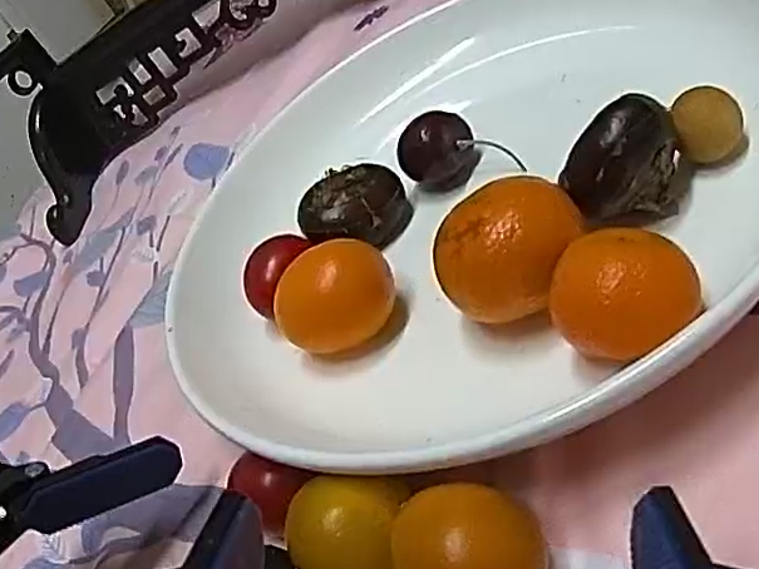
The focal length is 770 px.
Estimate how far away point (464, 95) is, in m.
0.34
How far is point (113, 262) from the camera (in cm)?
42.8
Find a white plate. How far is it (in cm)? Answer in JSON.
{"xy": [528, 54], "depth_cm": 33.0}
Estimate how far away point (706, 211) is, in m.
0.23
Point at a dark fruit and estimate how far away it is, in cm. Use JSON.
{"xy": [361, 201], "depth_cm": 27.8}
